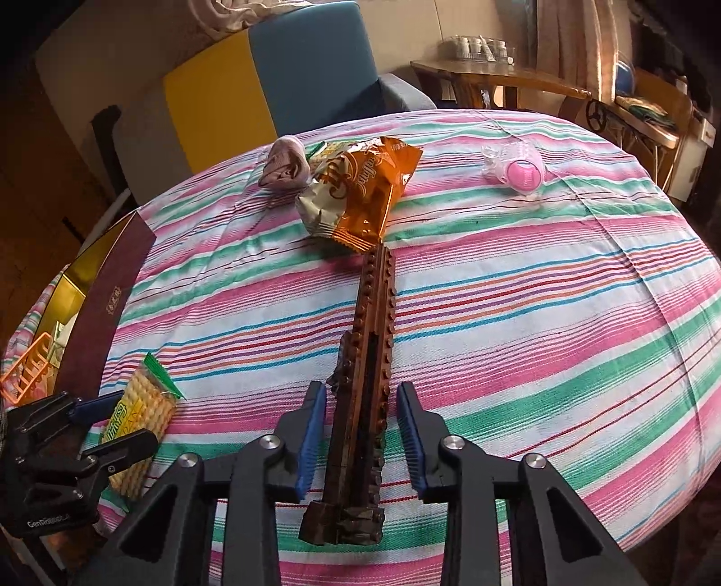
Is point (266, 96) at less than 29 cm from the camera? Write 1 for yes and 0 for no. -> 0
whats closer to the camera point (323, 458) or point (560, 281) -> Point (323, 458), it seems.
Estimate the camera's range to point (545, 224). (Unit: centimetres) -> Approximately 17.1 cm.
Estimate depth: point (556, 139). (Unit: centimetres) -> It's about 24.8 cm away.
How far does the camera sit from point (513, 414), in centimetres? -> Point (513, 414) sits about 11.0 cm away.
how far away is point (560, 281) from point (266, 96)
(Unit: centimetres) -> Close to 97.6 cm.
